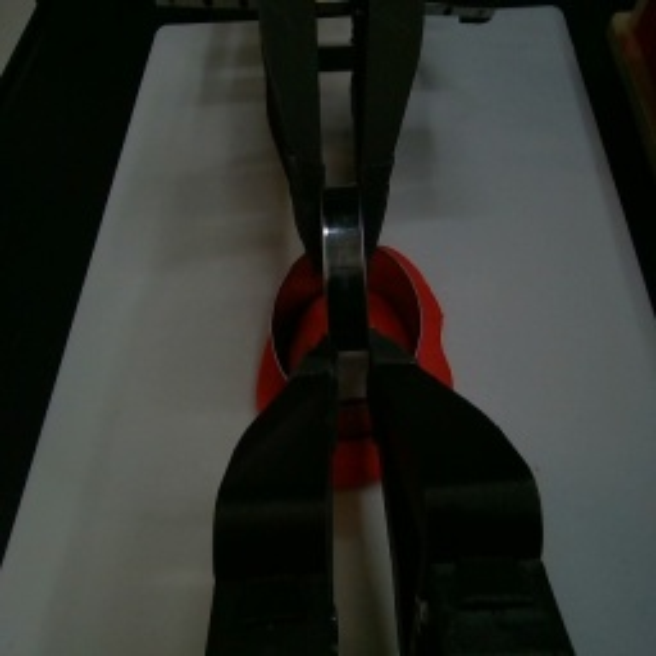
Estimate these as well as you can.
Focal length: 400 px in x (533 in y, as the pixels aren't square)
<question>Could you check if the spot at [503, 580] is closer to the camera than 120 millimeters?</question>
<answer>yep</answer>
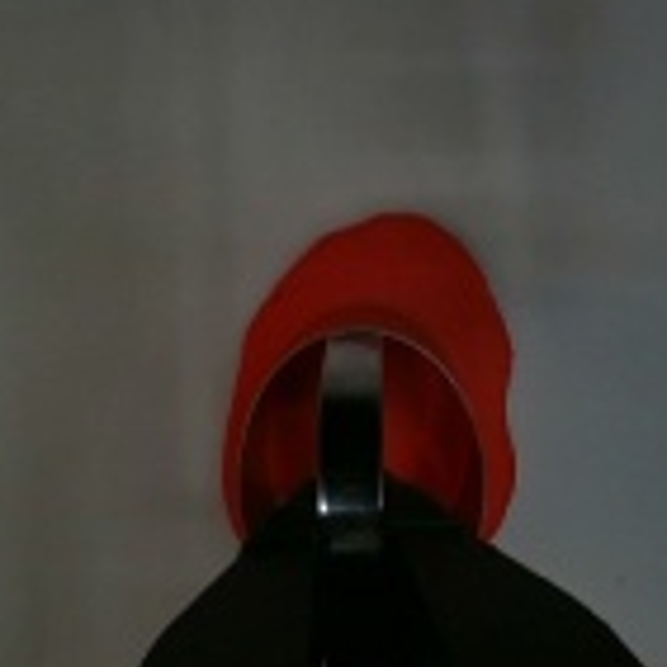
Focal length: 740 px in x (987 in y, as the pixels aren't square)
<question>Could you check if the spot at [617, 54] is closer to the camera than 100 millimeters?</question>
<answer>nope</answer>
